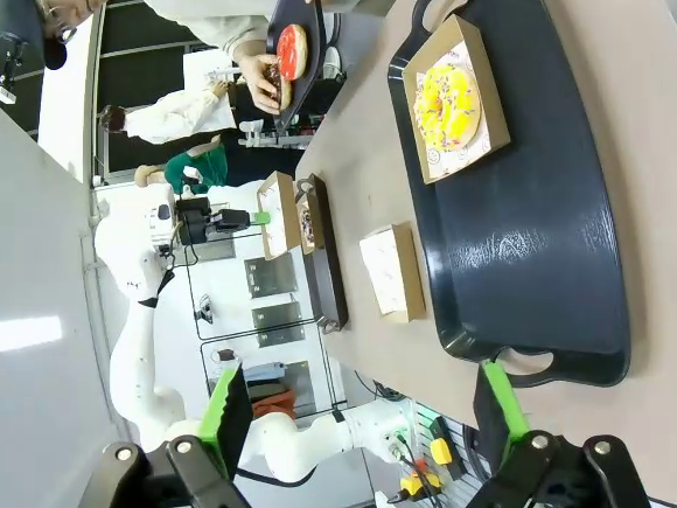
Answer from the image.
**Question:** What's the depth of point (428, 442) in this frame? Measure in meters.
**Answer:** Depth: 0.96 m.

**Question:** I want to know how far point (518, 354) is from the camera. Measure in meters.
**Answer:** The depth is 0.39 m.

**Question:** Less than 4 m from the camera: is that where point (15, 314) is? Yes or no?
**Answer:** Yes.

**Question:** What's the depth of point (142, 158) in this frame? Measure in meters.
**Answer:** Its depth is about 4.42 m.

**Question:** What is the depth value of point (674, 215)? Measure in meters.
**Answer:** About 0.22 m.

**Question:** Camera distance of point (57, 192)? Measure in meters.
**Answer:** The depth is 3.27 m.

